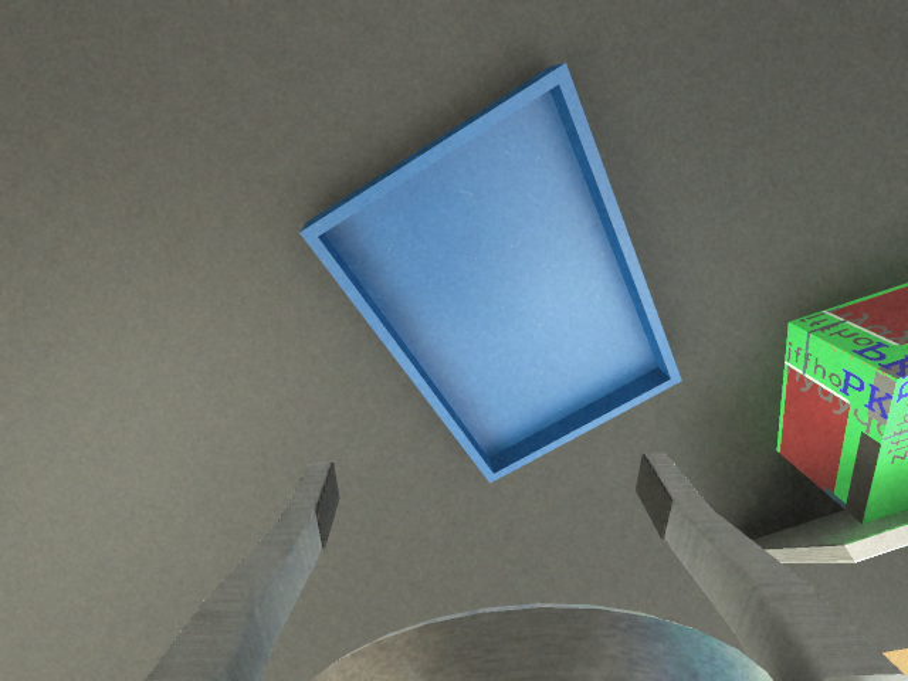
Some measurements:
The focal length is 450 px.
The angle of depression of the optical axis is 61 degrees.
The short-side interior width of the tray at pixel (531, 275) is 92 millimeters.
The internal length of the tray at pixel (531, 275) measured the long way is 132 millimeters.
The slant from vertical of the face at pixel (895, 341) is 0 degrees.
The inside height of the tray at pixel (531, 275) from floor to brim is 11 millimeters.
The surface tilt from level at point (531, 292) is 0 degrees.
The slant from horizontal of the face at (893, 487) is 0 degrees.
